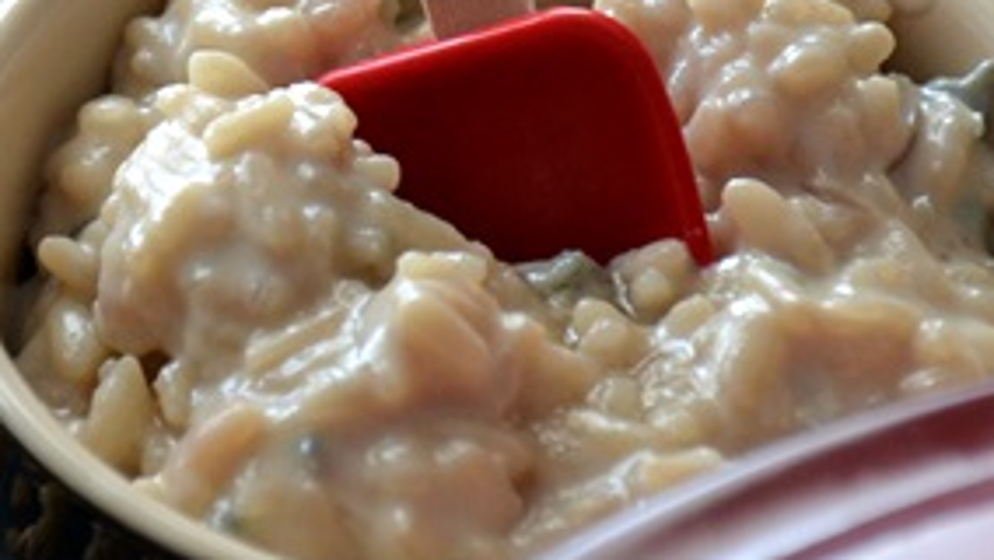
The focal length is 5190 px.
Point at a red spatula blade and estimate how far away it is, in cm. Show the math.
Pixel: (533, 134)
Opposite edges: (327, 75), (694, 183)
Span in the image = sqrt((694 - 327)**2 + (183 - 75)**2) = 383 px
True span ~ 3.4 cm
Distance = focal length * true span / span in the image = 5190 * 3.4 / 383 = 46.1 cm
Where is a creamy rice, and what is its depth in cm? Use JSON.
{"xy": [456, 348], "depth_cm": 43.3}
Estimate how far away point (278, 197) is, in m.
0.443
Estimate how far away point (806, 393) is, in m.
0.442
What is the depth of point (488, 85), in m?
0.457
